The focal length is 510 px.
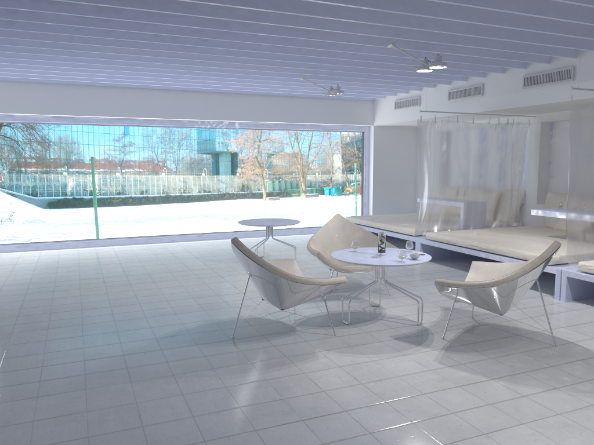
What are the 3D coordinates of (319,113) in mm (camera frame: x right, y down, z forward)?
(408, -1947, 9161)

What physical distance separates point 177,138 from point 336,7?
21.0 feet

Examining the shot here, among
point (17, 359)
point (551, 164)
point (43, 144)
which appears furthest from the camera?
point (43, 144)

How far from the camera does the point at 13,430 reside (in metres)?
2.51

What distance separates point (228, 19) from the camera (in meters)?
4.49

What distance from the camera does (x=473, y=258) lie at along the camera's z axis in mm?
7067

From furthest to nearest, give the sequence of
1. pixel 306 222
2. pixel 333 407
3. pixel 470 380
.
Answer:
pixel 306 222, pixel 470 380, pixel 333 407

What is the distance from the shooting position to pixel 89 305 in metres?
4.74

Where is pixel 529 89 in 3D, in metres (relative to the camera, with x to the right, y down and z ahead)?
(2.86, -1.64, 6.33)

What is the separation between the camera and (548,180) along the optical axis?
24.8 ft

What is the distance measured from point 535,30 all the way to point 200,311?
3845 mm

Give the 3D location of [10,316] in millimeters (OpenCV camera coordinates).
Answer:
(-2450, 802, 4403)

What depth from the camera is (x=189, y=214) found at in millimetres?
10218

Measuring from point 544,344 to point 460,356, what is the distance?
717mm

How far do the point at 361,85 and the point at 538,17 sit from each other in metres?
3.52

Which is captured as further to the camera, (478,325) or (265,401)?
(478,325)

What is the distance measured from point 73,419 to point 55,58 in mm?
4606

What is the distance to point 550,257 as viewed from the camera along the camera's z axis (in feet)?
11.6

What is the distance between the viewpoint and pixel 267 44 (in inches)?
198

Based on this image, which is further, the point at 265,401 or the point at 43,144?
the point at 43,144

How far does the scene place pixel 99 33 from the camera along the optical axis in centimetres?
473

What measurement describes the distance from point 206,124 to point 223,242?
1.98 m

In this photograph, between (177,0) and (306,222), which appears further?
(306,222)
